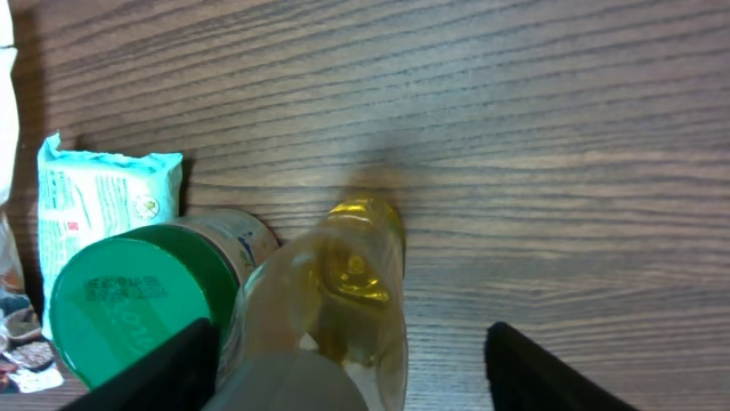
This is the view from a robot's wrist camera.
(1) Tell me the gap between the fingertips and the green-lidded jar @ (153,279). Roughly is fine.
Solution: approximately 8 centimetres
